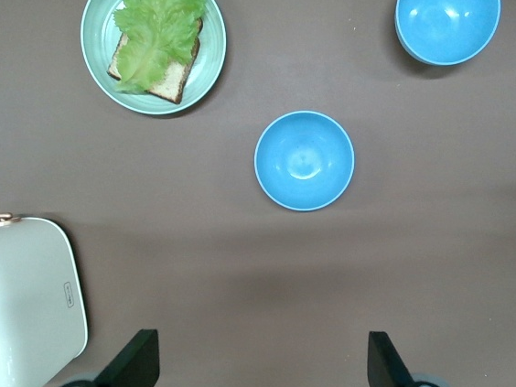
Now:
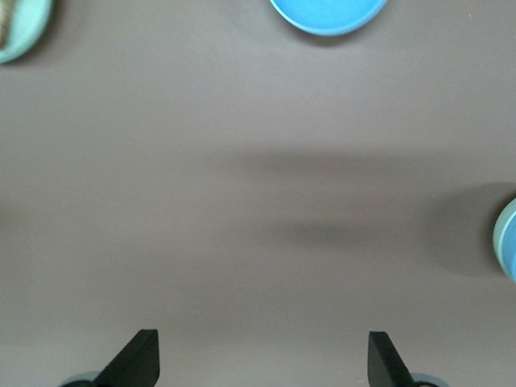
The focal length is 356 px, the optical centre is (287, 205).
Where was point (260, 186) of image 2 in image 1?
[387, 195]
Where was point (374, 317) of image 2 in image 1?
[494, 306]
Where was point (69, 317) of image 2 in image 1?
[210, 340]
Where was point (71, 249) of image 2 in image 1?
[217, 271]
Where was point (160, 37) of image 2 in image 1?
[304, 80]
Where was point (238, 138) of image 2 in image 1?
[368, 156]
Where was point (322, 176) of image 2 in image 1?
[439, 181]
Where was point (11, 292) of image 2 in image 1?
[156, 320]
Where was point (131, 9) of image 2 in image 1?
[280, 61]
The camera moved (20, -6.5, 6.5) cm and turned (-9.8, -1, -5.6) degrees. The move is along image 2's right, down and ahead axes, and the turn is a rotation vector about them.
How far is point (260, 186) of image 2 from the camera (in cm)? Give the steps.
Match in image 1: (387, 195)
Lens distortion: small
Without the rotation = (387, 195) rotated by (9.8, 1, 5.6) degrees = (399, 144)
Shift in x = 399 - 260 = 139 px
Pixels from centre = 399 - 287 = 112 px
Depth = (focal length × move right - pixels from centre × move ahead) / shift = (356 × 20 - 112 × 6.5) / 139 = (7120 - 728) / 139 = 6392 / 139 = 46.0 cm
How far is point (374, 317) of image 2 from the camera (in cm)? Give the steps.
Match in image 1: (494, 306)
Lens distortion: small
Without the rotation = (494, 306) rotated by (9.8, 1, 5.6) degrees = (487, 263)
Shift in x = 487 - 374 = 113 px
Pixels from centre = 487 - 287 = 200 px
Depth = (focal length × move right - pixels from centre × move ahead) / shift = (356 × 20 - 200 × 6.5) / 113 = (7120 - 1300) / 113 = 5820 / 113 = 51.5 cm
